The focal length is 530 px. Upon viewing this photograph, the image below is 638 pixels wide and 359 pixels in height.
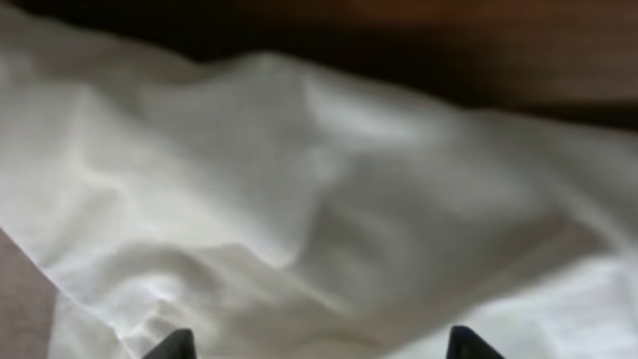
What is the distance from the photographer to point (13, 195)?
0.132m

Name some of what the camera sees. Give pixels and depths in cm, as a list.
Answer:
- creased white cloth (291,202): 13.4 cm

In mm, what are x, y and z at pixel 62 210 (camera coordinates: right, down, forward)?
(-67, 8, 138)

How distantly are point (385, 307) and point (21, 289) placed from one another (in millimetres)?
143

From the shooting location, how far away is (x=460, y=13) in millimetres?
137

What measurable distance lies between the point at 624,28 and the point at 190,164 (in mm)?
114

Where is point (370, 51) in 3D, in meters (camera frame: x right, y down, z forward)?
(0.014, -0.035, 0.144)

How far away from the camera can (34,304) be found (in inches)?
8.09

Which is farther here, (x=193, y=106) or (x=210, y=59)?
(x=210, y=59)

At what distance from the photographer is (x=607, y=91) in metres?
0.139

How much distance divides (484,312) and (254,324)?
0.219 feet

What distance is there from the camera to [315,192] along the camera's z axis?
0.453 ft

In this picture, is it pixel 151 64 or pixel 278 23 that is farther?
pixel 278 23

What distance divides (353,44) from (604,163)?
7.4cm

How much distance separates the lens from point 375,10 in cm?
14.0

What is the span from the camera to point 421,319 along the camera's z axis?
14.7 centimetres

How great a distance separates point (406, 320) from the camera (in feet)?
0.486

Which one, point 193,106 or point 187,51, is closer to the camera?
point 193,106
